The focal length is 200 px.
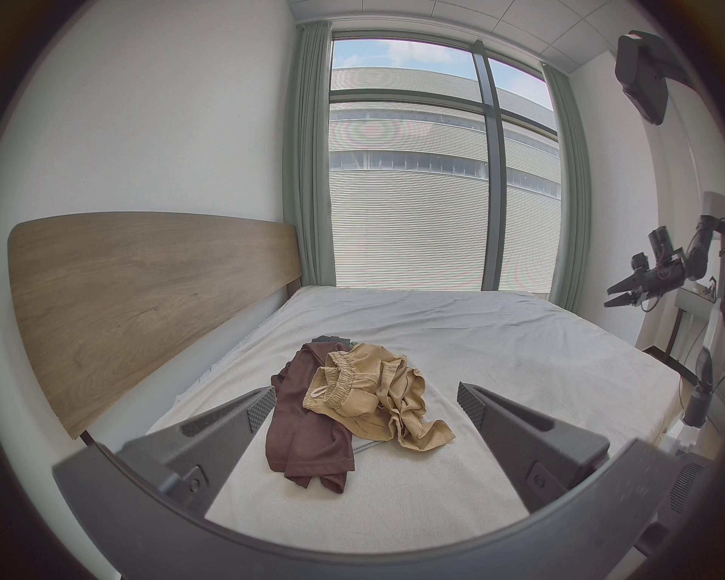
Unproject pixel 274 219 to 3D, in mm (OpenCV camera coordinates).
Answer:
(-586, -473, 1197)

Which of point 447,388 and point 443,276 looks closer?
point 447,388

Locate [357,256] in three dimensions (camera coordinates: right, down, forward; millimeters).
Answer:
(-41, -272, 1538)

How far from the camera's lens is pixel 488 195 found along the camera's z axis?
1.410 metres

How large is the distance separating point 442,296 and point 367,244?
2.259 ft

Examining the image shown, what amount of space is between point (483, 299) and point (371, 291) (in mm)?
804

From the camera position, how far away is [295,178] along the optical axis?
124.9 centimetres

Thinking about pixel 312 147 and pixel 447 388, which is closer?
pixel 447 388

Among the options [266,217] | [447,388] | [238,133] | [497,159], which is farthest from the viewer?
[497,159]

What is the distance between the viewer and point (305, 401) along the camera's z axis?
38.9 cm

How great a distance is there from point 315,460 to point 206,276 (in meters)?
0.629

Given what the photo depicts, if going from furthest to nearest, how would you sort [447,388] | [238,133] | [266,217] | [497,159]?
[497,159] → [266,217] → [238,133] → [447,388]

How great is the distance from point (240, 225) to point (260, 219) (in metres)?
0.305

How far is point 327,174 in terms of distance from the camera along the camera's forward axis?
1.259 meters

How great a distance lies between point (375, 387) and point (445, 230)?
146.1 cm

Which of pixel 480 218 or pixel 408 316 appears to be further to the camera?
pixel 480 218

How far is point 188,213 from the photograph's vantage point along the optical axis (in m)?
0.498

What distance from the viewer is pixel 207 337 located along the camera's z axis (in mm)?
553

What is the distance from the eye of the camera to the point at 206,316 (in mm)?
539

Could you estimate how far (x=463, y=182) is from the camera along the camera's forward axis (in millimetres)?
1392

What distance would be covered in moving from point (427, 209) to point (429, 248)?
317 mm

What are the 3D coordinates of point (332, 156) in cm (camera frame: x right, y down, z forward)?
(-23.8, -106.0, 135.9)

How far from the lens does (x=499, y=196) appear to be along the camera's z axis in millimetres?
1317
